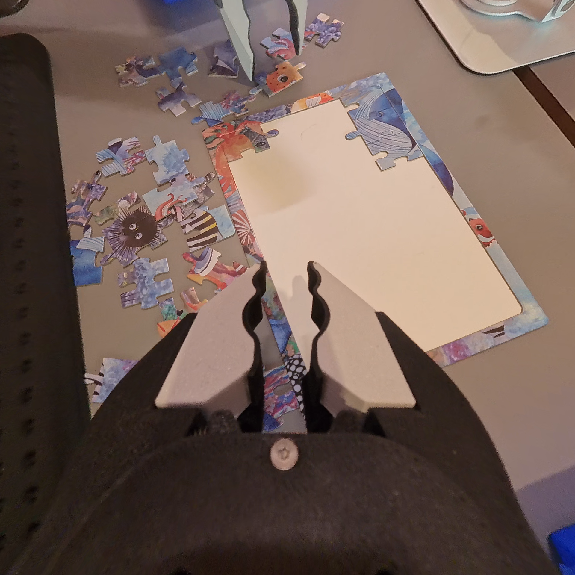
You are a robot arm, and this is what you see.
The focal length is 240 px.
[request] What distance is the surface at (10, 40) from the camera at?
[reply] Approximately 280 mm.
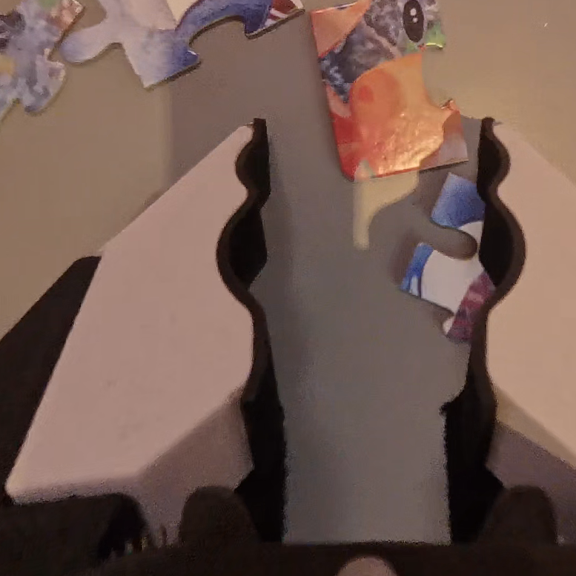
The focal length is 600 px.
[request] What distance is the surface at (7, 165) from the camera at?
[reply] Approximately 169 mm.
